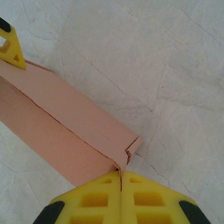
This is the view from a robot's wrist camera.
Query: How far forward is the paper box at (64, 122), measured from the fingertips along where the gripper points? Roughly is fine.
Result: Approximately 1 inch.
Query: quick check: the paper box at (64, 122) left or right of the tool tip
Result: Left, judging by the image.
